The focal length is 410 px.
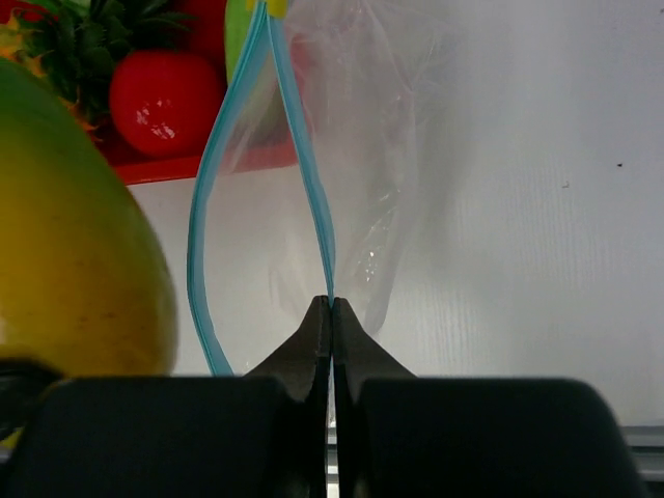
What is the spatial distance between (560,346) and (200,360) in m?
0.315

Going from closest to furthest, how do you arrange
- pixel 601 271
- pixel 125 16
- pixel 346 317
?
pixel 346 317, pixel 125 16, pixel 601 271

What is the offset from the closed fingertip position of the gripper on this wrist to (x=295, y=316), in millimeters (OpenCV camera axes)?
(-34, 36, 208)

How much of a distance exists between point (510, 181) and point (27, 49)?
0.343 meters

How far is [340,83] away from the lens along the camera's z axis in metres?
0.311

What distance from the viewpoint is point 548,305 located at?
31.2cm

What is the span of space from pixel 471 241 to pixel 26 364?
288 mm

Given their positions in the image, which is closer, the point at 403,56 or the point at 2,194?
the point at 2,194

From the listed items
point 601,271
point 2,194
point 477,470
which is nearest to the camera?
point 477,470

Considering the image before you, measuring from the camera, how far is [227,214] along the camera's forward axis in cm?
35.2

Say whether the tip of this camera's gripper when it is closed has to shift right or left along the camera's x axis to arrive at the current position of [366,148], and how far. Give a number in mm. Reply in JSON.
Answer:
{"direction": "right", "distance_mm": 26}

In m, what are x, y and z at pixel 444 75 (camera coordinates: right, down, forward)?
(0.080, -0.131, 0.297)

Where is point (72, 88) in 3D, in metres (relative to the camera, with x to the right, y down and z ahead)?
(-0.184, -0.115, 0.280)

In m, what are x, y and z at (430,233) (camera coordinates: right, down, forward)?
(0.074, -0.015, 0.320)

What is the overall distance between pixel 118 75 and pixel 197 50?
77mm

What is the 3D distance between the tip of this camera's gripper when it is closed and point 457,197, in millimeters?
197

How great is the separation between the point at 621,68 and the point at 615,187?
80 millimetres

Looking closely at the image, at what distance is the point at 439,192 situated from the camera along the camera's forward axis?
0.313m

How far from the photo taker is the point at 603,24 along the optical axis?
27.1cm

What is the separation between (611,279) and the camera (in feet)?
0.982

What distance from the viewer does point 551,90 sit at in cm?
28.4

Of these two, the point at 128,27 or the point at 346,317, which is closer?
the point at 346,317

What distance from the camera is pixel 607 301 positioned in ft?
0.993

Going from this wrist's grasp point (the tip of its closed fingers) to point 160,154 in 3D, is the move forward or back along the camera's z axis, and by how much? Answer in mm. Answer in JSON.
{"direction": "forward", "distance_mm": 132}

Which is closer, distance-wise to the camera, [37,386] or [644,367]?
[37,386]

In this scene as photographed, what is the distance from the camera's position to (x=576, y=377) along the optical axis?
0.318 m

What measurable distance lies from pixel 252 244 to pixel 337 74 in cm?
15.5
